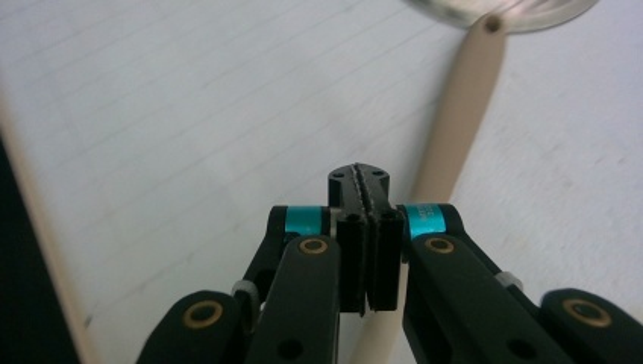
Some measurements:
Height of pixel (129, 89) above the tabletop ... 0.0 centimeters
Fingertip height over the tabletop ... 4.0 centimeters
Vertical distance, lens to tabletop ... 14.8 centimeters
